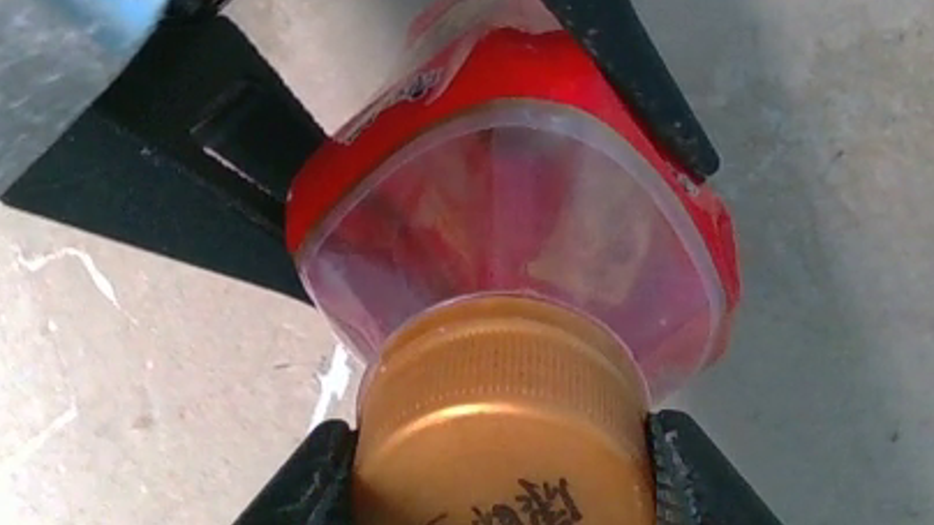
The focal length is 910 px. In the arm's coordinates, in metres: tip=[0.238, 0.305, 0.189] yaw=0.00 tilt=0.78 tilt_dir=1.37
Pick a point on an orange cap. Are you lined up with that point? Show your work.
Orange cap: at (502, 484)
Going straight down, the gripper lands at: (389, 434)
Error right in the picture ≈ -0.004 m
Error up in the picture ≈ -0.001 m
Picture right, in the arm's axes = (cos(yaw), sin(yaw)) = (cos(0.00), sin(0.00)) = (1.000, 0.000)
Picture up, in the arm's axes = (-sin(yaw), cos(yaw)) = (0.000, 1.000)
Move = error right × picture right + error up × picture up = -0.004 × (1.000, 0.000) + (-0.001) × (0.000, 1.000) = (-0.004, -0.001) m
Goal = tip + move = (0.238, 0.305) + (-0.004, -0.001) = (0.234, 0.304) m
Length of the move = √((-0.004)² + (-0.001)²) = 0.004 m
Lined up (within 0.02 m)? 0.004 < 0.02, so yes
